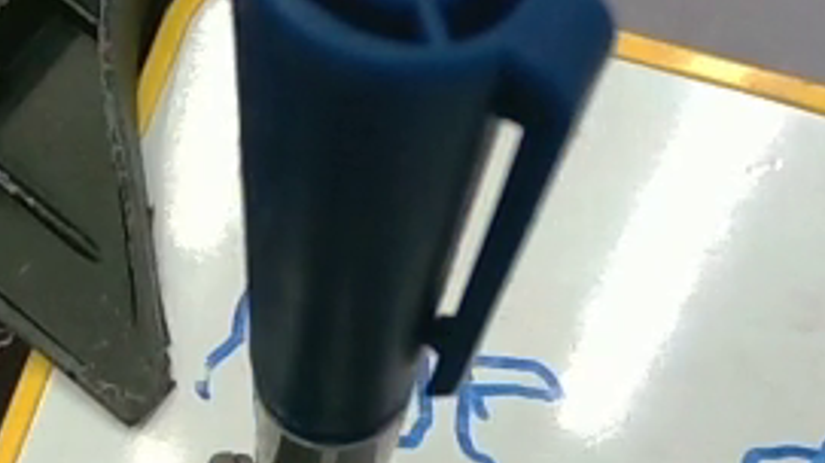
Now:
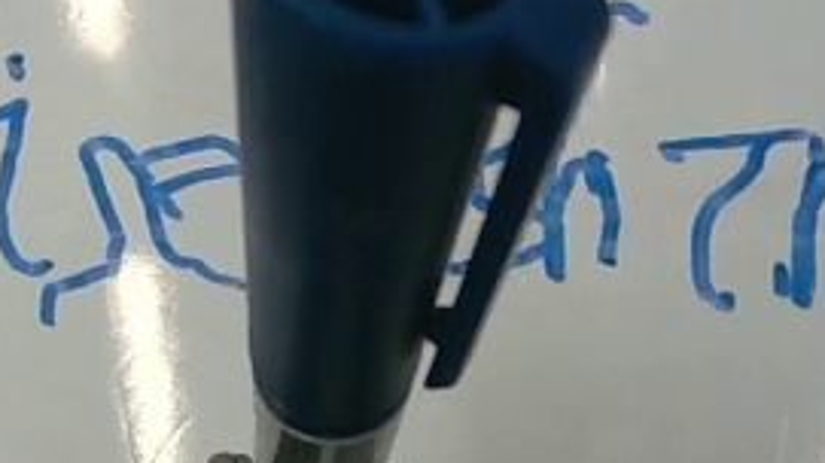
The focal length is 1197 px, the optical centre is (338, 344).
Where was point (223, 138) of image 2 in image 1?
[542, 366]
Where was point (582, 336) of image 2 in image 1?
out of view
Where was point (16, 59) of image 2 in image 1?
hidden
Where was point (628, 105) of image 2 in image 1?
out of view
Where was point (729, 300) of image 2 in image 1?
out of view
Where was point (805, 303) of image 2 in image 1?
out of view
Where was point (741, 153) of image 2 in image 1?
out of view
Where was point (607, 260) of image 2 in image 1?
out of view
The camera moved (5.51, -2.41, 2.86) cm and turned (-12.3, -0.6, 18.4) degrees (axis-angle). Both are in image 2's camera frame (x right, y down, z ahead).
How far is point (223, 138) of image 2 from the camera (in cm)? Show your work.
Same point in image 1: (542, 366)
Lens distortion: small
With the camera's turn undone = (542, 366) rotated by (12.3, 0.6, -18.4) degrees = (515, 40)
Shift in x = 515 - 223 = 292 px
Pixels from centre = 515 - 338 = 177 px
Depth = (focal length * move right - pixels from centre * move ahead) / shift = (1197 * 5.51 - 177 * 2.86) / 292 = (6595.47 - 506.22) / 292 = 6089.25 / 292 = 20.9 cm
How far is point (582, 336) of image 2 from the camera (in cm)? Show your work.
Same point in image 1: out of view, so can't triangulate
Estimated depth ~ 19.8 cm
